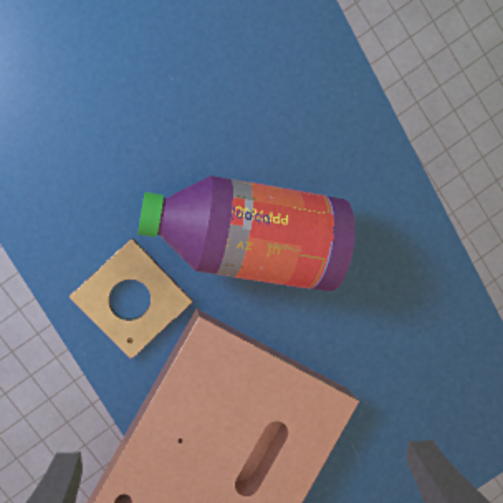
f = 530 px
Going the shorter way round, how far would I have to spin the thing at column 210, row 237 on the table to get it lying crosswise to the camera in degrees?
10
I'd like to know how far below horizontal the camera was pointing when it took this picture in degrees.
76
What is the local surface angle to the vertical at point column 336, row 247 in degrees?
88
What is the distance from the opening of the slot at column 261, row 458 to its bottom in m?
0.020
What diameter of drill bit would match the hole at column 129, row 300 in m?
0.032
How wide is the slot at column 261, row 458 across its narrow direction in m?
0.019
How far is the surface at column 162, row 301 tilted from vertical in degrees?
90
